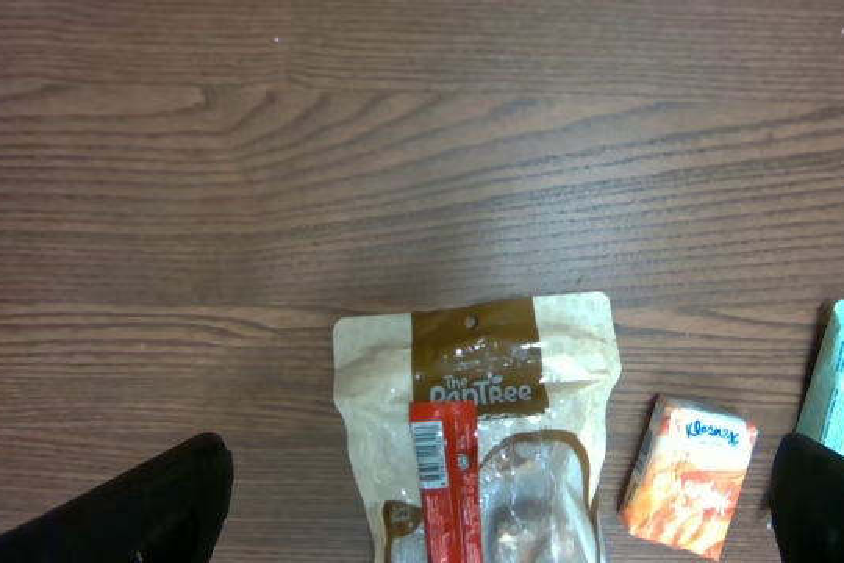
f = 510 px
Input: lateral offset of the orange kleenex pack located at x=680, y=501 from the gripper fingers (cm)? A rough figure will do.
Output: 10 centimeters right
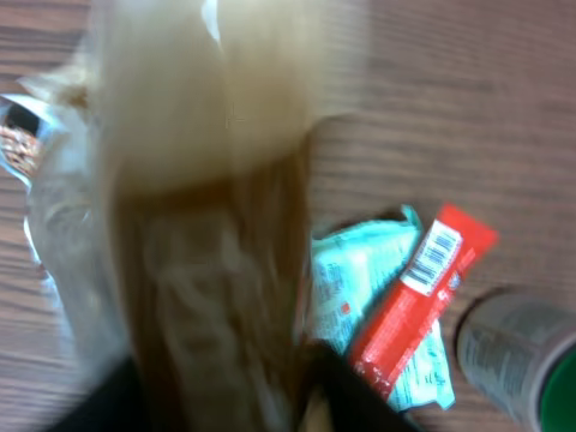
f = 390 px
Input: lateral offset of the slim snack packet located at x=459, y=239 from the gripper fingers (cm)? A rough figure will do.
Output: 11 centimeters right
